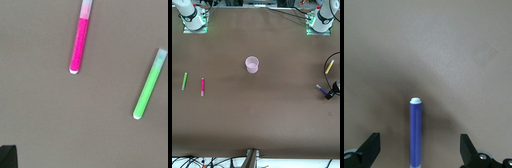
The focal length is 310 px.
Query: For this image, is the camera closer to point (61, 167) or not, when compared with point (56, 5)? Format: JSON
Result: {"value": false}
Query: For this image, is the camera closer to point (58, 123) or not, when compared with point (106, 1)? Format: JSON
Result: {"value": false}
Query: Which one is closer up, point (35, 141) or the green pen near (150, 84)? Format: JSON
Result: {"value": "green pen near (150, 84)"}
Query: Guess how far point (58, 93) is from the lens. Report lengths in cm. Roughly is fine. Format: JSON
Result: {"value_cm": 56}
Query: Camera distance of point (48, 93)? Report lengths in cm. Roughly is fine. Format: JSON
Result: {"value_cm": 56}
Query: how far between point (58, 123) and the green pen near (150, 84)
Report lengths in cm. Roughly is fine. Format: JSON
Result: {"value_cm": 18}
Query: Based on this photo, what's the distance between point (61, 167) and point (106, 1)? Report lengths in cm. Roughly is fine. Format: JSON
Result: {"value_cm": 32}
